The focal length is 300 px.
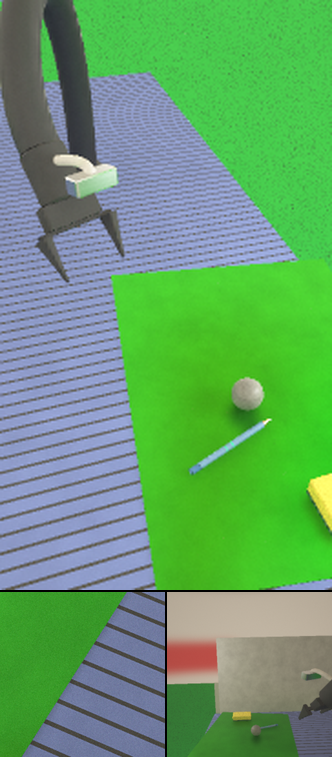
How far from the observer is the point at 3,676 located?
292mm

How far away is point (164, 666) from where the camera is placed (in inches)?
11.34

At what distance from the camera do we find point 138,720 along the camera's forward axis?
28.5cm

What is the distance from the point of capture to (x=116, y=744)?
0.931 feet

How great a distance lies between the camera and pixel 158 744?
0.926 ft
